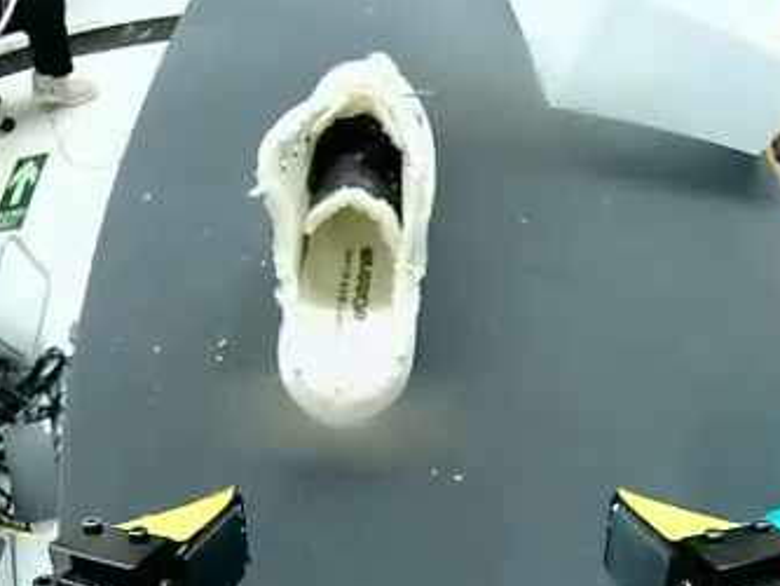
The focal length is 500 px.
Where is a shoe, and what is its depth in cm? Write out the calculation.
Position in the image: (347, 158)
Opposite edges: (275, 241), (425, 241)
Size in the image = 425 − 275 = 150 px
True size ≈ 7.9 cm
Distance = focal length × true size / size in the image = 500 × 7.9 / 150 = 26.3 cm
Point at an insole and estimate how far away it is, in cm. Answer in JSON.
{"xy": [347, 259], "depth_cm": 30.3}
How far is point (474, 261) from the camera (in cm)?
34.1
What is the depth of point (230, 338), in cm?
28.9
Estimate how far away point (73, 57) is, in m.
1.323
